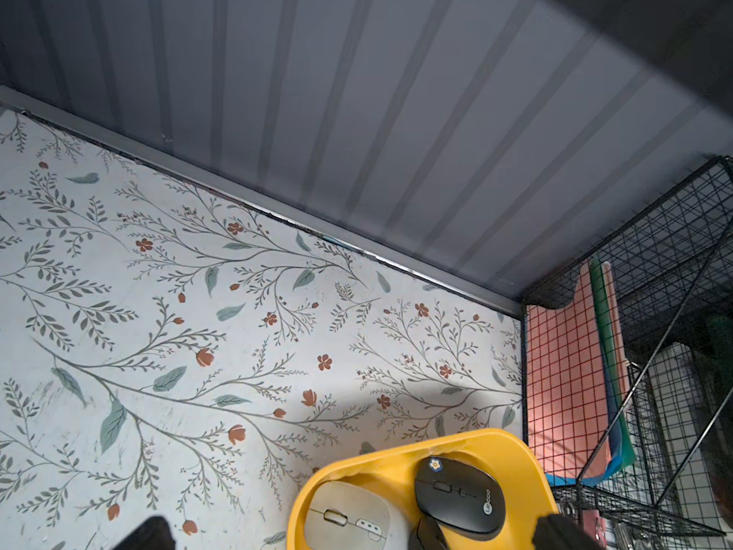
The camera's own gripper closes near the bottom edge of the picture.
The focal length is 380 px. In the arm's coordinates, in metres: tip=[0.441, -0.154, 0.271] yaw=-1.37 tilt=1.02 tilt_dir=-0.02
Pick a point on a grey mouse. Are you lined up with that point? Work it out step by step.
Grey mouse: pixel (349, 532)
Going straight down, the gripper lands at: (246, 543)
Offset right in the image ≈ 0.075 m
Offset up in the image ≈ 0.007 m
Image right, in the arm's axes = (cos(yaw), sin(yaw)) = (cos(-1.37), sin(-1.37)) = (0.199, -0.980)
Image up, in the arm's axes = (-sin(yaw), cos(yaw)) = (0.980, 0.199)
Move = offset right × image right + offset up × image up = 0.075 × (0.199, -0.980) + 0.007 × (0.980, 0.199) = (0.022, -0.072) m
Target = tip + move = (0.441, -0.154) + (0.022, -0.072) = (0.463, -0.226) m
Length of the move = √(0.022² + (-0.072)²) = 0.075 m
Lined up (within 0.02 m)? 0.075 ≥ 0.02, so no
